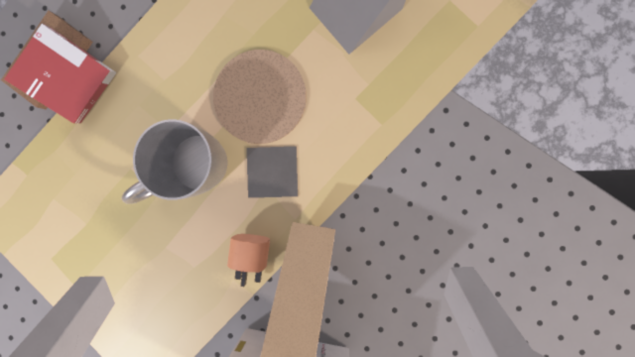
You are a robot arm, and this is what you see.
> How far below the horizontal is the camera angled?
86°
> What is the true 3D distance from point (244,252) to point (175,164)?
13.2 cm
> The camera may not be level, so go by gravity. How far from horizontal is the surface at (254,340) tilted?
90°
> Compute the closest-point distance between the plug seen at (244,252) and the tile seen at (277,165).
4.0 cm
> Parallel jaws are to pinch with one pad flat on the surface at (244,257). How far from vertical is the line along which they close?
0°
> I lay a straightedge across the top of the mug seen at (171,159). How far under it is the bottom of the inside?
6.3 cm
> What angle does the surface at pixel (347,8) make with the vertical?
40°
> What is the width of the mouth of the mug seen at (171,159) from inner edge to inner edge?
7.1 cm
